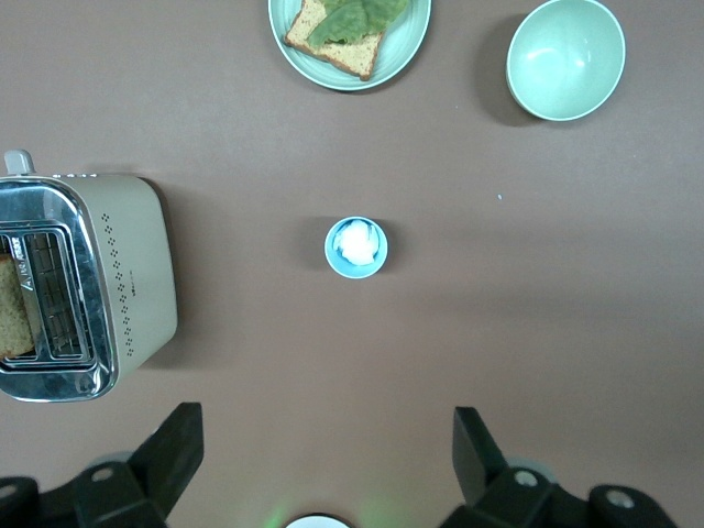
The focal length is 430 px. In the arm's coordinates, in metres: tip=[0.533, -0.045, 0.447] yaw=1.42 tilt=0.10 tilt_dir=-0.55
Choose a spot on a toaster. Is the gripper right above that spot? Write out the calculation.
Toaster: pixel (84, 239)
Going straight down, the gripper lands at: (360, 258)
Error right in the picture: about -0.283 m
Error up in the picture: about 0.045 m
Picture right, in the arm's axes = (cos(yaw), sin(yaw)) = (cos(1.42), sin(1.42)) = (0.150, 0.989)
Picture up, in the arm's axes = (-sin(yaw), cos(yaw)) = (-0.989, 0.150)
Move = error right * picture right + error up * picture up = -0.283 * (0.150, 0.989) + 0.045 * (-0.989, 0.150) = (-0.087, -0.273) m
Target = tip + move = (0.533, -0.045) + (-0.087, -0.273) = (0.446, -0.318) m
Length of the move = sqrt((-0.087)^2 + (-0.273)^2) = 0.287 m
Lined up (within 0.02 m)? 0.287 >= 0.02, so no
